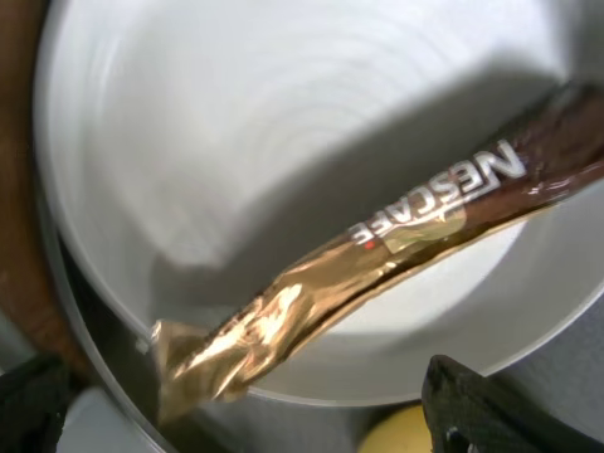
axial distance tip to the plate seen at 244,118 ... 67 mm
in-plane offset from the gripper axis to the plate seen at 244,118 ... 0 mm to the right; 47 mm up
